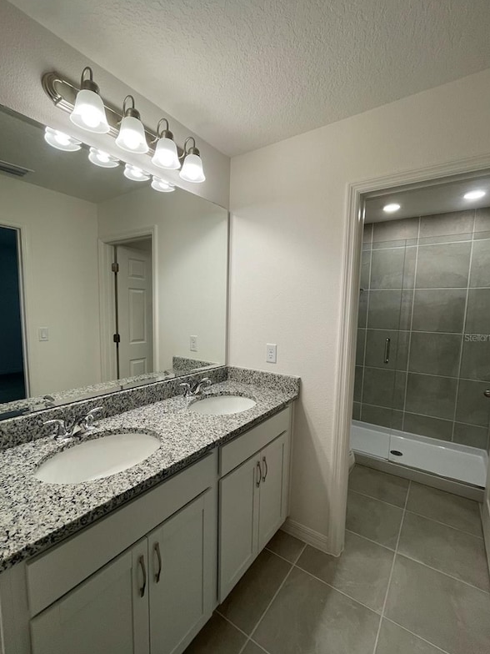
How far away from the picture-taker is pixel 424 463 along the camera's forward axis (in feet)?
8.20

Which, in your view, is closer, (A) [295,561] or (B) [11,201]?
(B) [11,201]

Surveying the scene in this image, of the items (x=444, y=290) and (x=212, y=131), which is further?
(x=444, y=290)

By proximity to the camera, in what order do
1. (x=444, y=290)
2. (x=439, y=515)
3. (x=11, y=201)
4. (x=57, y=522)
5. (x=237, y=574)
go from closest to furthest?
(x=57, y=522), (x=11, y=201), (x=237, y=574), (x=439, y=515), (x=444, y=290)

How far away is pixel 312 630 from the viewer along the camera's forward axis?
4.03 feet

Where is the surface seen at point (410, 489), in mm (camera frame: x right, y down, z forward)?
(1289, 1271, 2235)

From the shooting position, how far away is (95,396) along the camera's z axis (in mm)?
1284

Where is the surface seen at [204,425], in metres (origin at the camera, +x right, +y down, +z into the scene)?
(-0.18, 0.44, 1.25)

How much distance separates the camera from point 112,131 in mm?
1240

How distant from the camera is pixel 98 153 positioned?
126 cm

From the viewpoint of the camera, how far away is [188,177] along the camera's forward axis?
1545 millimetres

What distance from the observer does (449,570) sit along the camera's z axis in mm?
1536

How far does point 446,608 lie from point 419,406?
1.87 meters

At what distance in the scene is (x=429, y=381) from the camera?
288cm

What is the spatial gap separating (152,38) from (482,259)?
2.91 m

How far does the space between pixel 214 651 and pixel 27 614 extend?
3.07 ft

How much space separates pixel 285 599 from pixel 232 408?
0.96 m

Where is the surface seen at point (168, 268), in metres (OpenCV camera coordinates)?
(-0.46, -0.35, 1.75)

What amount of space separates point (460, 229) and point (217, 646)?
339 cm

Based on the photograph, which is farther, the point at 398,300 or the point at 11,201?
the point at 398,300

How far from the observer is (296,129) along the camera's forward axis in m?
1.64

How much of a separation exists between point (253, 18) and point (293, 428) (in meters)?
1.85

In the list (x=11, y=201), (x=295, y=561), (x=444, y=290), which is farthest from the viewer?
(x=444, y=290)
